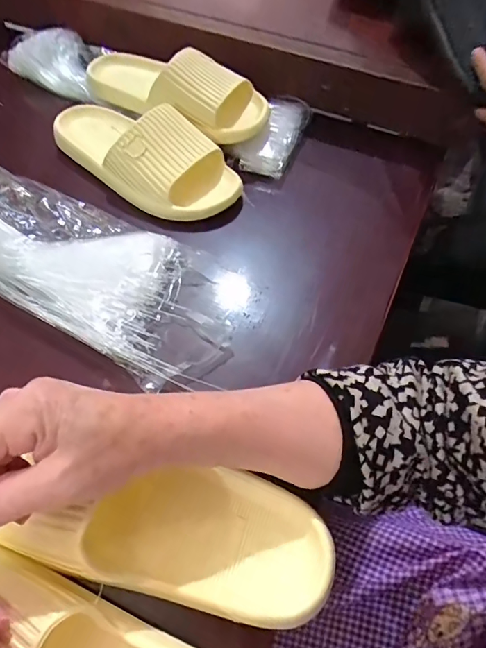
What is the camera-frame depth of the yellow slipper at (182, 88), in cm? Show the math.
Edges: (94, 59), (266, 122)
Real size across the view ≈ 22.1 cm
Apparent size = √((266 − 94)² + (122 − 59)²) = 183 px
Focal length ≈ 440 px
Distance from the camera = focal length × real size / apparent size = 440 × 22.1 / 183 = 53.1 cm
